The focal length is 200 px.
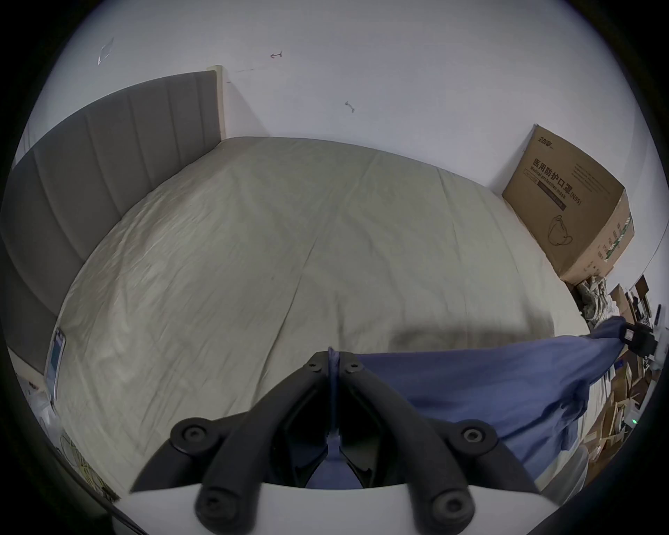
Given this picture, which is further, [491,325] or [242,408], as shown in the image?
[491,325]

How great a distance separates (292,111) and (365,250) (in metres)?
0.773

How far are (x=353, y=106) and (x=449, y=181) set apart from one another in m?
0.506

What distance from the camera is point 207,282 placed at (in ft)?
0.839

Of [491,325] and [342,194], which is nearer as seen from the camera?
[491,325]

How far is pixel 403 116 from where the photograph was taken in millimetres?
642

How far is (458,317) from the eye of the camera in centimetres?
27.2

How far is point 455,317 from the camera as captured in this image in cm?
27.1

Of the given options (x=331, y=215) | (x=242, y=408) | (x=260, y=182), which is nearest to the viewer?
(x=242, y=408)

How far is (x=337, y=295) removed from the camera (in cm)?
27.2

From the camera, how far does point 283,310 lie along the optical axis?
0.814 ft

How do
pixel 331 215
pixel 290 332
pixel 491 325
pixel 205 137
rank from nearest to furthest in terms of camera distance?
pixel 290 332 → pixel 491 325 → pixel 331 215 → pixel 205 137

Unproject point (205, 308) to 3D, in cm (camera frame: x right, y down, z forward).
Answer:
(-17.8, 5.6, 23.1)

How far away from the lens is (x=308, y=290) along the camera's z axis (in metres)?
0.272

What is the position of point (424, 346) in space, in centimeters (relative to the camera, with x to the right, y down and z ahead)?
(12.1, 10.7, 23.8)

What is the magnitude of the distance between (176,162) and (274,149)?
0.372 metres

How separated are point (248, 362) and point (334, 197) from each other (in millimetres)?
370

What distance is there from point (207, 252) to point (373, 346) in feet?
0.977

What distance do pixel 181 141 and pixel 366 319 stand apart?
32.07 inches

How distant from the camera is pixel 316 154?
0.614m

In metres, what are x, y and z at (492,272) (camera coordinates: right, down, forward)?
(0.356, 0.009, 0.355)

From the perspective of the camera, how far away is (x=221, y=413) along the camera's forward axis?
15.5cm

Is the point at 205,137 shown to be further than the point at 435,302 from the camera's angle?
Yes
